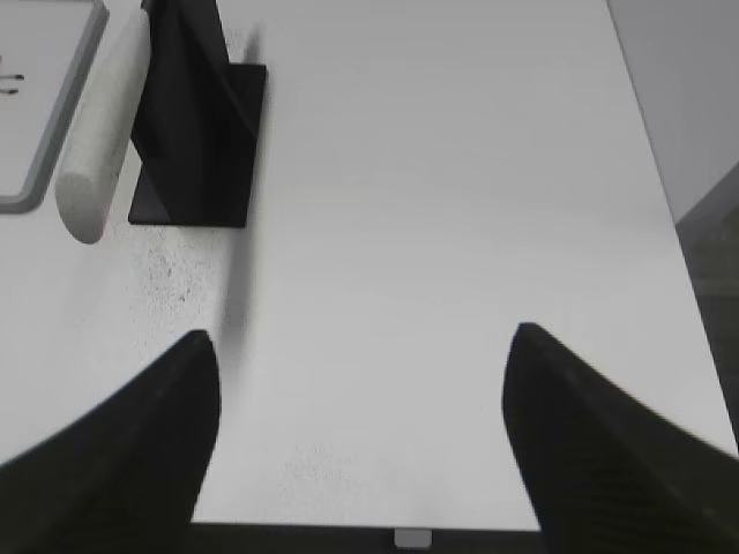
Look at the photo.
- From where this photo was taken, how far away is the spot at pixel column 701, row 143?
- 386 mm.
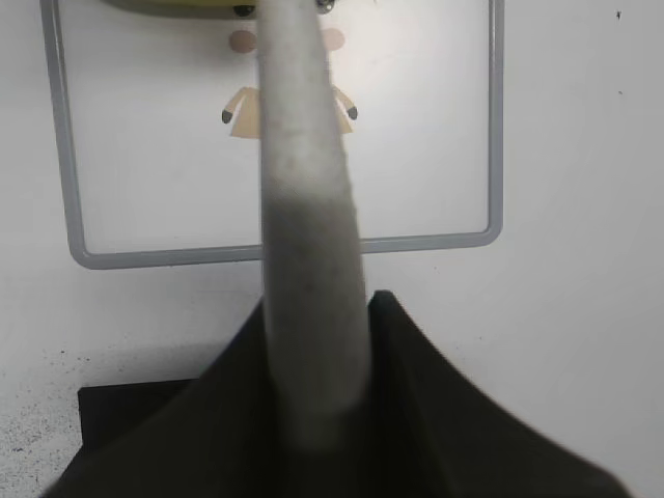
- From where this photo was taken, how far away is the spot at pixel column 607, row 308?
- 289 mm.
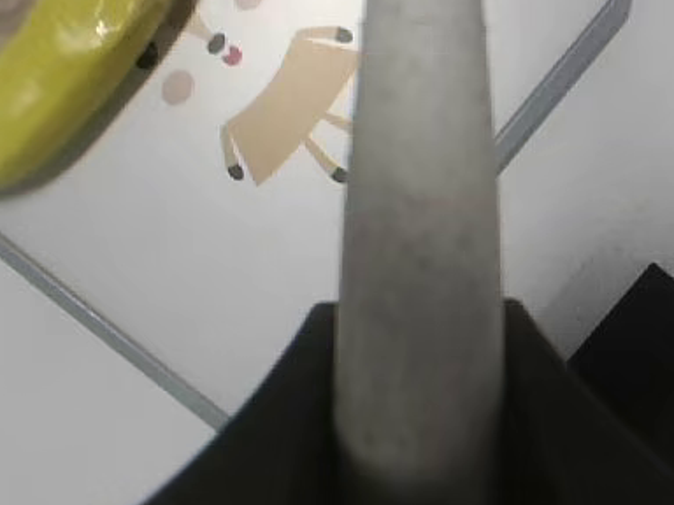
- From where this photo was taken, how far away is the spot at pixel column 594, row 78?
- 296 mm.
